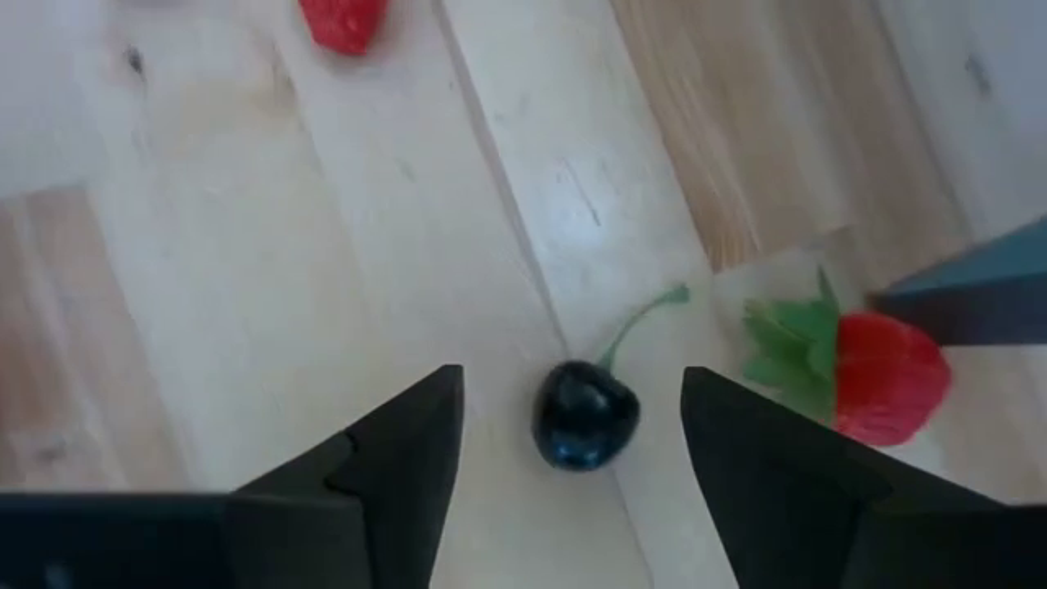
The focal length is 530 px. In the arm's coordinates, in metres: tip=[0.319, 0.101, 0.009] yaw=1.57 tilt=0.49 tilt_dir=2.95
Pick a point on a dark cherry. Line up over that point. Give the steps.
Dark cherry: at (576, 416)
Going straight down, the gripper lands at: (562, 383)
Offset right in the image ≈ 0.003 m
Offset up in the image ≈ -0.007 m
Image right, in the arm's axes = (cos(yaw), sin(yaw)) = (cos(1.57), sin(1.57)) = (0.001, 1.000)
Image up, in the arm's axes = (-sin(yaw), cos(yaw)) = (-1.000, 0.001)
Move = offset right × image right + offset up × image up = 0.003 × (0.001, 1.000) + (-0.007) × (-1.000, 0.001) = (0.007, 0.003) m
Goal = tip + move = (0.319, 0.101) + (0.007, 0.003) = (0.326, 0.104) m
Length of the move = √(0.007² + 0.003²) = 0.008 m
Lined up before the move (within 0.02 m)? 0.008 < 0.02, so yes
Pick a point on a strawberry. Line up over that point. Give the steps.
Strawberry: at (877, 377)
Going straight down, the gripper lands at: (562, 383)
Offset right in the image ≈ 0.074 m
Offset up in the image ≈ 0.002 m
Image right, in the arm's axes = (cos(yaw), sin(yaw)) = (cos(1.57), sin(1.57)) = (0.001, 1.000)
Image up, in the arm's axes = (-sin(yaw), cos(yaw)) = (-1.000, 0.001)
Move = offset right × image right + offset up × image up = 0.074 × (0.001, 1.000) + 0.002 × (-1.000, 0.001) = (-0.002, 0.074) m
Goal = tip + move = (0.319, 0.101) + (-0.002, 0.074) = (0.317, 0.175) m
Length of the move = √((-0.002)² + 0.074²) = 0.074 m
Lined up before the move (within 0.02 m)? 0.074 ≥ 0.02, so no
